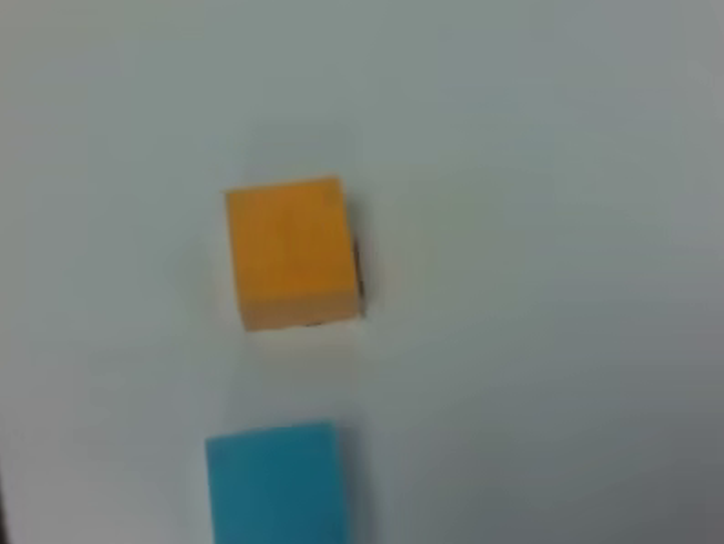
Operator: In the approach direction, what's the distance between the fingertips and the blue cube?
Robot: 17.5cm.
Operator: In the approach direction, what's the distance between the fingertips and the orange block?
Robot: 22.3cm.
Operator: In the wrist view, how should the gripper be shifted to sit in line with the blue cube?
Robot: 1.7cm left and 14.0cm down.
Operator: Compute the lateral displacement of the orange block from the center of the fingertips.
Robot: 1.1cm left.
